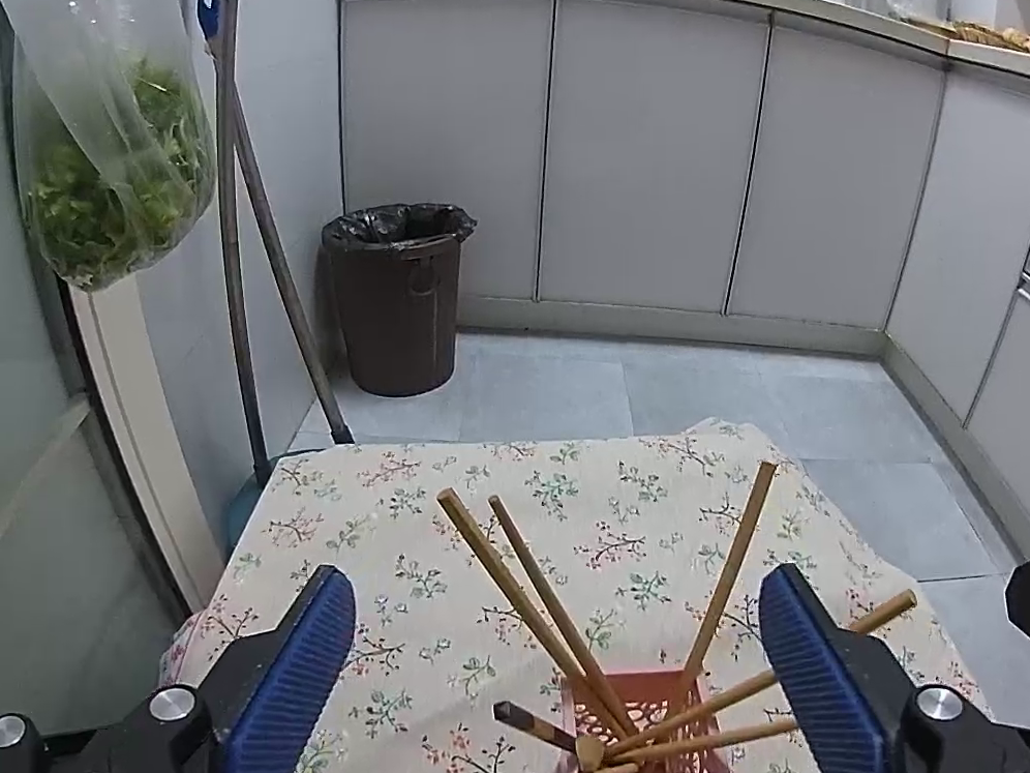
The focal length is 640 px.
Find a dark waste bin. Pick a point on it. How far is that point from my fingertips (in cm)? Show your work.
Where the fingertips would meet: at (560, 579), depth ≈ 13.1 cm
Dark waste bin: at (396, 301), depth ≈ 104.2 cm
Forward = object depth − fingertip depth = 104.2 − 13.1 = 91.1 cm
Right of the fingertips ≈ -27.9 cm
Down from the fingertips ≈ -22.3 cm
Total distance = √(forward² + right² + down²) = √(91.1² + (-27.9)² + (-22.3)²) = 97.9 cm
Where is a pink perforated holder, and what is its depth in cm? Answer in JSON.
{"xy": [644, 756], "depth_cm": 30.0}
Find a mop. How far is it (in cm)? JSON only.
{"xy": [230, 202], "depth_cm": 57.1}
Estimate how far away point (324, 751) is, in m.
0.346
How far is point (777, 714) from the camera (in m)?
0.396
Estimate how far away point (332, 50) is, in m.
0.982
